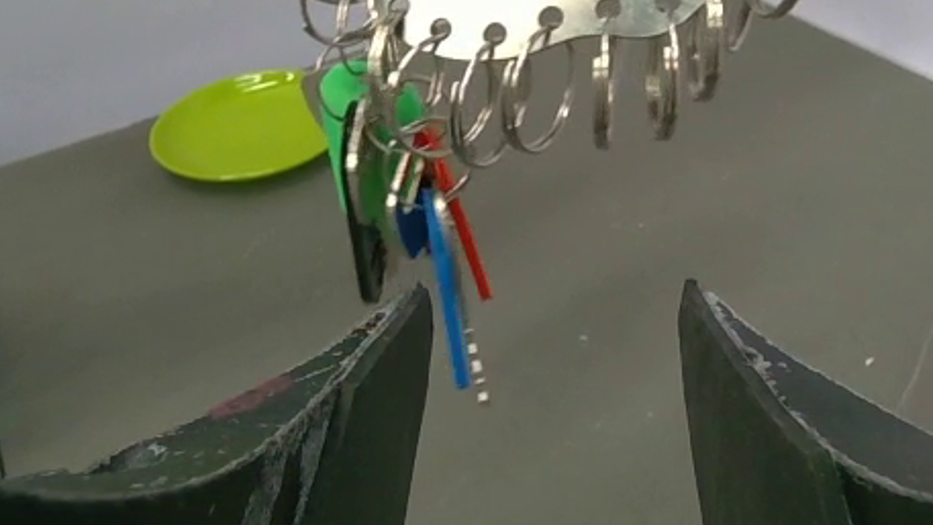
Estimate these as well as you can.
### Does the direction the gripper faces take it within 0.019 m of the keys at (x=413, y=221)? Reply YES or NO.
NO

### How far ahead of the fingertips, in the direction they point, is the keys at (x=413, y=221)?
Around 0.023 m forward.

